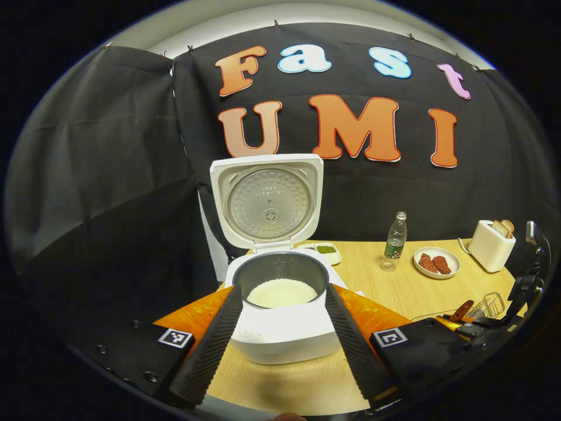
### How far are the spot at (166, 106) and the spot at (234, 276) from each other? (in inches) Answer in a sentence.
In the real scene, the spot at (166, 106) and the spot at (234, 276) are separated by 41.2 inches, point to point.

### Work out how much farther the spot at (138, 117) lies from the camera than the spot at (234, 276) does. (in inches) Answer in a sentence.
Along the optical axis, the spot at (138, 117) is offset behind the spot at (234, 276) by 7.0 inches.

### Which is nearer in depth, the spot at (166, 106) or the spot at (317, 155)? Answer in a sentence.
In the depth comparison of the spot at (166, 106) and the spot at (317, 155), the closer one is the spot at (317, 155).

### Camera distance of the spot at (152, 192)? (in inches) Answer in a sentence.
The spot at (152, 192) lies at roughly 26.4 inches from the camera.

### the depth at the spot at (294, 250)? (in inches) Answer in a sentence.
The camera's distance to the spot at (294, 250) comes out to 19.1 inches.

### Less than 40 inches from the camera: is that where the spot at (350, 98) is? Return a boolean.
True

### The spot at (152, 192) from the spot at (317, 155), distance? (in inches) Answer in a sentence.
The spot at (152, 192) and the spot at (317, 155) are 27.3 inches apart.

